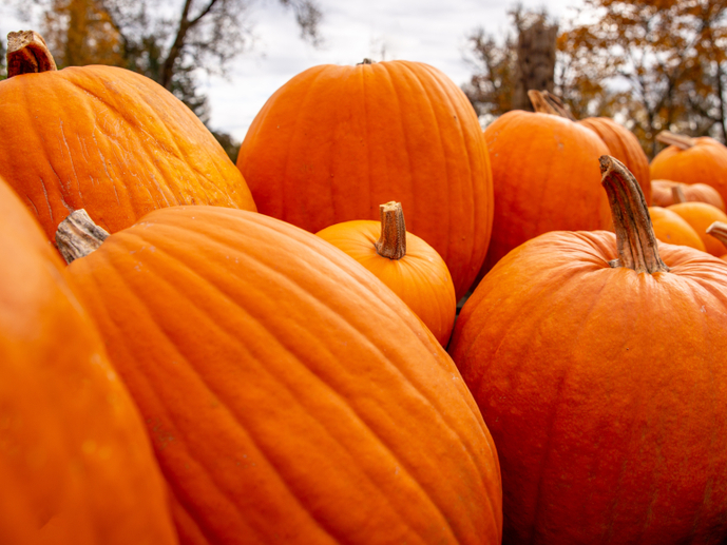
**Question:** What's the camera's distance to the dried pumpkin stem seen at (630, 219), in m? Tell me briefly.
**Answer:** Roughly 0.526 meters from the viewpoint.

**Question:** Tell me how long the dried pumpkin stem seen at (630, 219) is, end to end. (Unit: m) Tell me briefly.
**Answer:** About 0.100 meters, I think.

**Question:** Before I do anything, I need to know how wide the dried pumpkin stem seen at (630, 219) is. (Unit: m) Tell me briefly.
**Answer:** Somewhere near 0.030 meters.

